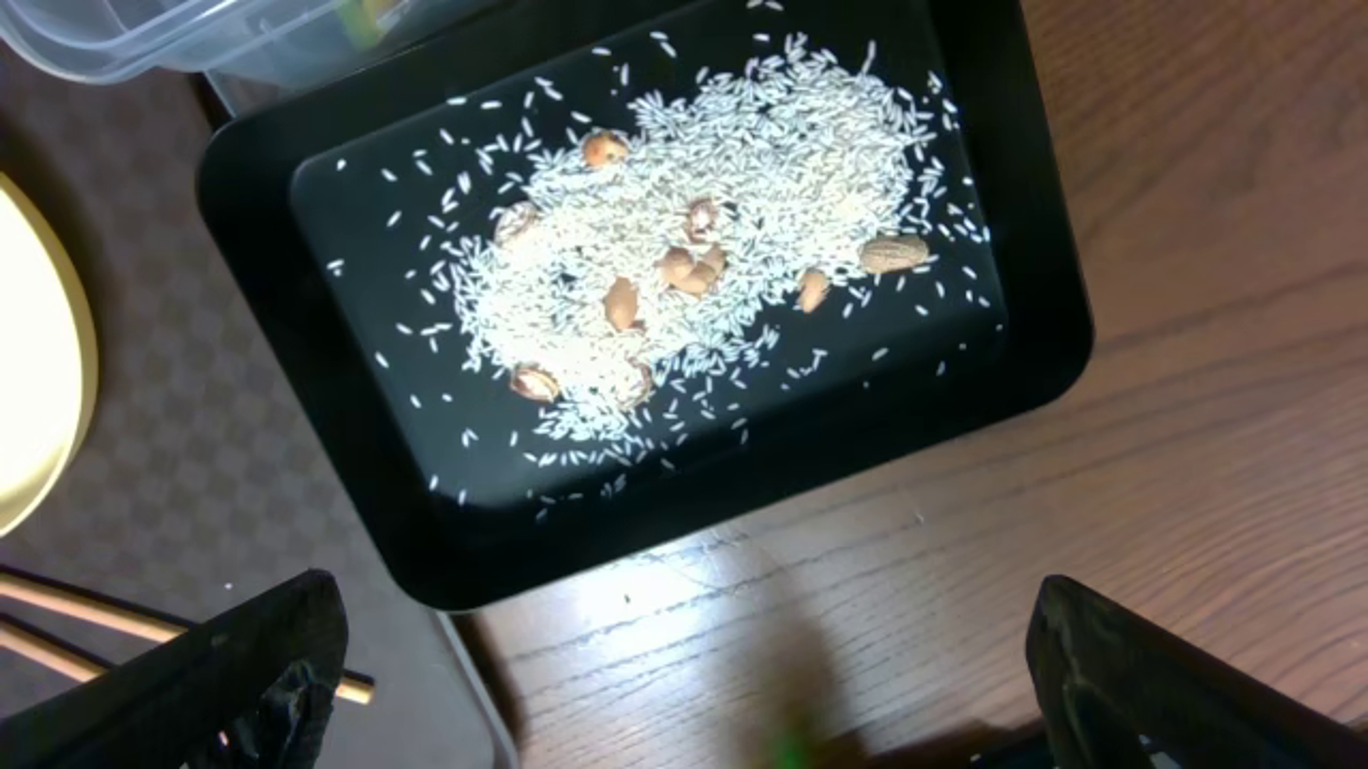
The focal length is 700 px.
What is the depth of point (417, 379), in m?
0.280
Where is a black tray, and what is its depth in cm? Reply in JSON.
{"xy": [980, 362], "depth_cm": 28.8}
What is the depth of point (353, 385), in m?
0.271
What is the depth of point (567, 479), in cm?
29.3
